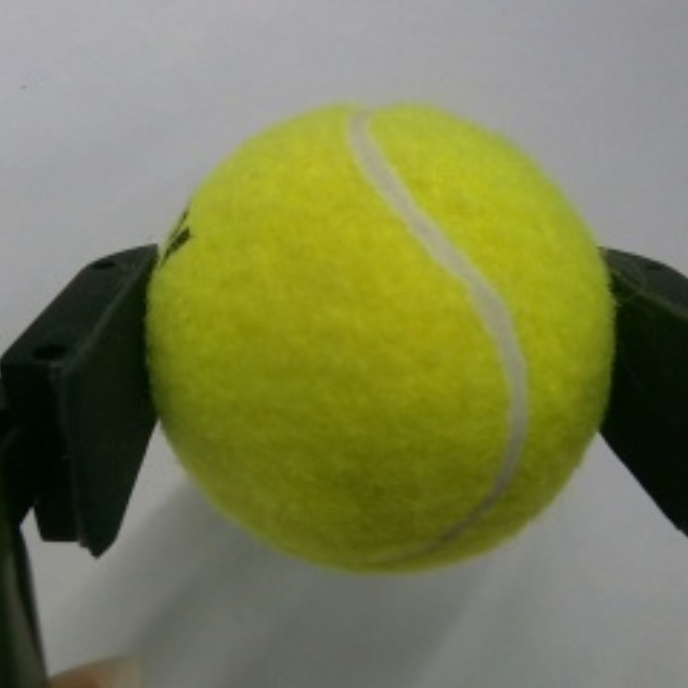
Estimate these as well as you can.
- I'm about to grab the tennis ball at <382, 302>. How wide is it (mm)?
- 66 mm
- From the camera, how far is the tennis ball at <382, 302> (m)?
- 0.074 m
